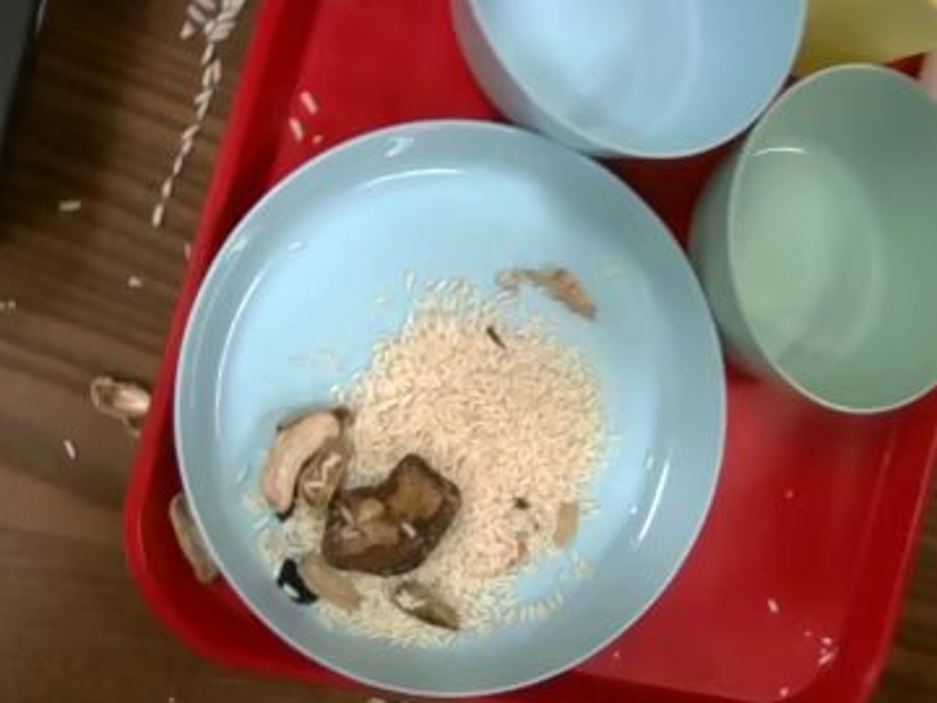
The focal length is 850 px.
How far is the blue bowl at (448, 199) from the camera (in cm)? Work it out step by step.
True span: about 18.3 cm
Edges: (448, 123), (448, 693)
Span in the image = 693 - 123 = 570 px
Depth = focal length * true span / span in the image = 850 * 18.3 / 570 = 27.3 cm
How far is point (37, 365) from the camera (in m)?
0.248
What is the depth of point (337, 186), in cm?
26.1
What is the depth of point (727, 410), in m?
0.333
